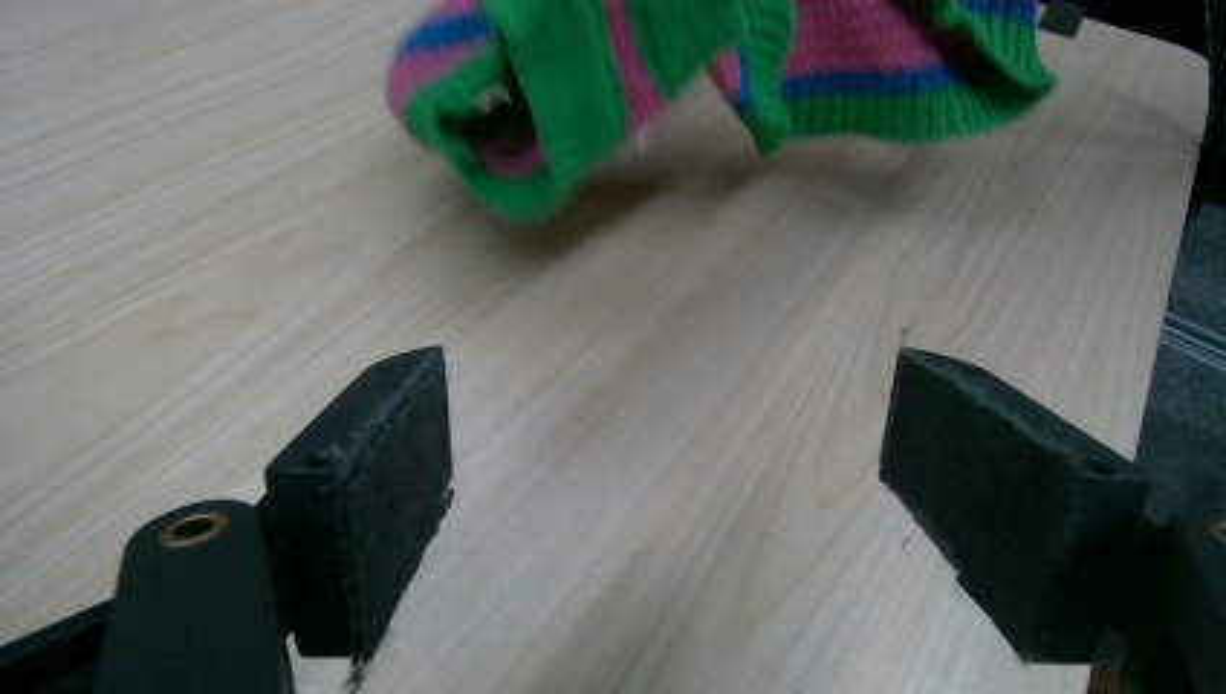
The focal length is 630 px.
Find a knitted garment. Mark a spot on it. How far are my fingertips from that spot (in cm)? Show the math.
Where the fingertips would meet: pixel (666, 389), depth: about 11.4 cm
Knitted garment: pixel (530, 79), depth: about 17.1 cm
Ahead = object depth - fingertip depth = 17.1 - 11.4 = 5.7 cm
Right of the fingertips: about -3.2 cm
Down from the fingertips: about -8.1 cm
Distance = sqrt(ahead^2 + right^2 + down^2) = sqrt(5.7^2 + (-3.2)^2 + (-8.1)^2) = 10.4 cm
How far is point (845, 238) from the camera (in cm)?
23.4
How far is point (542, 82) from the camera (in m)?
0.173
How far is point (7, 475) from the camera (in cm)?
15.7
